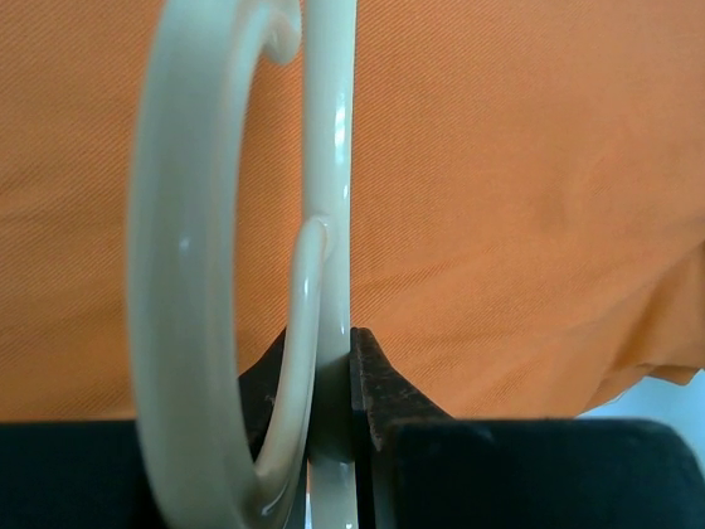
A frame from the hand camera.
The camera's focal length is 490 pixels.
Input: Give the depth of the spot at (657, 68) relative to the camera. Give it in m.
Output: 0.23 m
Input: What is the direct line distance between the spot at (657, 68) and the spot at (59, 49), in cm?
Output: 24 cm
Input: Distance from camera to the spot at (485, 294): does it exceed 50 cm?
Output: no
